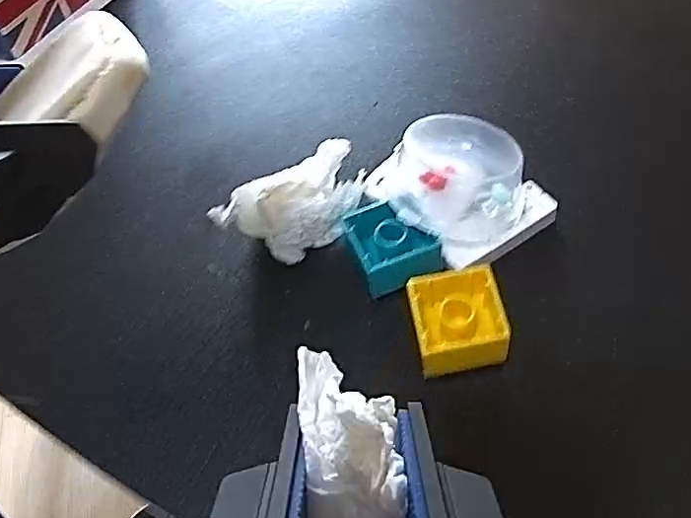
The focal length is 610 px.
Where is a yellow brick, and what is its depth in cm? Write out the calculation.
Pixel: (458, 316)
Edges: (450, 270), (470, 370)
Span in the image = √((470 - 450)² + (370 - 270)²) = 102 px
Real span ≈ 3.7 cm
Distance from the camera = focal length · real span / span in the image = 610 · 3.7 / 102 = 22.1 cm
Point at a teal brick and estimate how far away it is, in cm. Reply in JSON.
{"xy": [389, 249], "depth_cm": 23.7}
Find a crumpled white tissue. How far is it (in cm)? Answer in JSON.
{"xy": [355, 505], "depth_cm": 10.2}
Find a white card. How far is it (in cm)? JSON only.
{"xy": [518, 228], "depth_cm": 24.8}
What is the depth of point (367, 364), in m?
0.23
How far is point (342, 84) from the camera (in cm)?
33.8
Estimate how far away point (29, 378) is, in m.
0.25
